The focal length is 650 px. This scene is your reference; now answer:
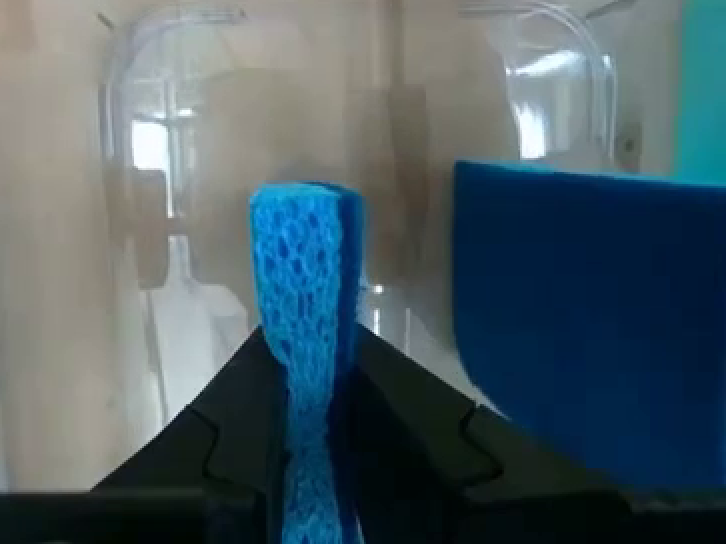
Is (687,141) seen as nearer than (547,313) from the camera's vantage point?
No

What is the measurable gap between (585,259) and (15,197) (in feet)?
0.490

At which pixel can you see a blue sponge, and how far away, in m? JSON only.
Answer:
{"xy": [307, 321], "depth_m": 0.092}

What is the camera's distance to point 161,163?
180 mm

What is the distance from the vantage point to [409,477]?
2.89 inches

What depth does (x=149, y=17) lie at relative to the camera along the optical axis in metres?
0.171

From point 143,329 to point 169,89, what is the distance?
0.233 ft

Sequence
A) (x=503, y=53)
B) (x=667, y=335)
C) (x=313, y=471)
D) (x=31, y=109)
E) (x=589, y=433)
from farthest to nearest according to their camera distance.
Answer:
(x=503, y=53) → (x=31, y=109) → (x=589, y=433) → (x=667, y=335) → (x=313, y=471)

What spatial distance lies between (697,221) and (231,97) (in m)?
0.122

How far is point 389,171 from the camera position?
192 millimetres

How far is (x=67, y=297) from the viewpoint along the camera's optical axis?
183mm

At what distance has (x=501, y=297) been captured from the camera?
0.170 metres

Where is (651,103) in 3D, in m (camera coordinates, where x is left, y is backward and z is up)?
(-0.083, -0.202, 0.050)

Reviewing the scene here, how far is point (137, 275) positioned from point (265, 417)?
0.127 meters

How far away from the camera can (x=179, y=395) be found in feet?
0.640

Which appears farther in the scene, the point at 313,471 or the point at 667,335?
the point at 667,335

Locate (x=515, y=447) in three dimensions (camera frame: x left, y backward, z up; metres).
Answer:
(-0.015, -0.069, -0.017)

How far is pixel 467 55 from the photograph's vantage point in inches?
7.45
